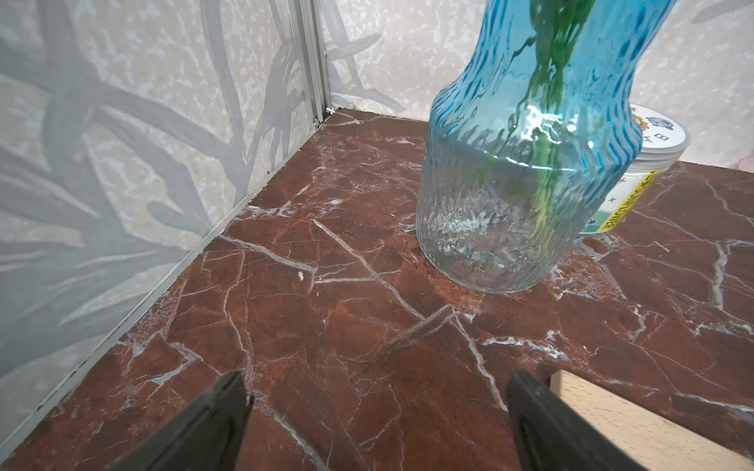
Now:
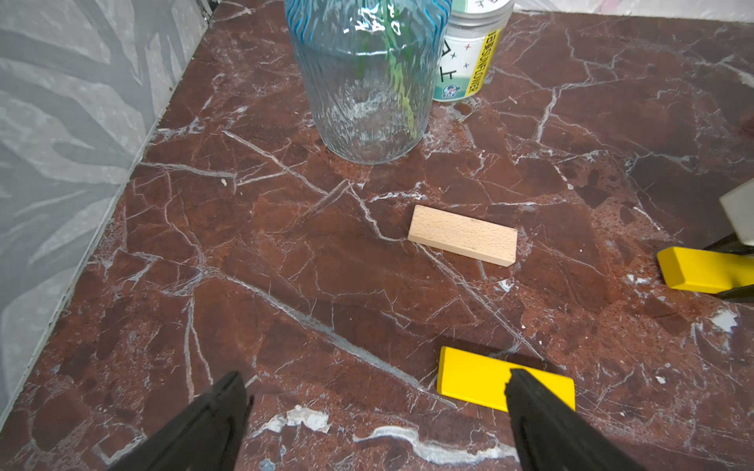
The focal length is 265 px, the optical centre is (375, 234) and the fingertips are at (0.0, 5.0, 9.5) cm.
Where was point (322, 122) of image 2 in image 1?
[425, 229]
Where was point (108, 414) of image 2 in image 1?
out of view
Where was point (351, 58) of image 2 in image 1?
[504, 166]
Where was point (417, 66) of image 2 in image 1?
[581, 193]
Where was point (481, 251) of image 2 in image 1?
out of view
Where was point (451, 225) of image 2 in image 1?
[630, 423]
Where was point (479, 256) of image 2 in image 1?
out of view
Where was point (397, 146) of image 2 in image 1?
[518, 276]
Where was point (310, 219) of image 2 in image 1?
[399, 350]
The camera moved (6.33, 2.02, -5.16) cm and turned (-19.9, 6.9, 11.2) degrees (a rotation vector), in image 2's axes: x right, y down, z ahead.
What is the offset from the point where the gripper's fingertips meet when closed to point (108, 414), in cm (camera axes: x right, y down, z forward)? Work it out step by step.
Same point in image 1: out of view, so can't triangulate
Depth by eye ~ 19.5 cm
Right of the camera ~ -19.8 cm
Down from the camera ~ 12.5 cm
From the fingertips = (right, down, depth) - fingertips = (-19.8, 12.5, 19.5) - (0.0, 5.0, 9.5) = (-19.8, 7.5, 10.0) cm
If I closed now, would that point be between the fingertips? no
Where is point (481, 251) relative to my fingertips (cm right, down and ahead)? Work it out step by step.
Same point in image 1: out of view, so can't triangulate
Depth by eye ~ 22.2 cm
Right of the camera = (x - centre x) * depth / focal length = (481 - 375) * 22.2 / 265 = 8.9 cm
Down from the camera = (y - centre y) * depth / focal length = (251 - 234) * 22.2 / 265 = 1.4 cm
From the fingertips = (right, down, depth) - fingertips = (8.9, 1.4, 22.2) - (0.0, 5.0, 9.5) = (8.9, -3.6, 12.7) cm
If I closed now, would that point be between the fingertips? no
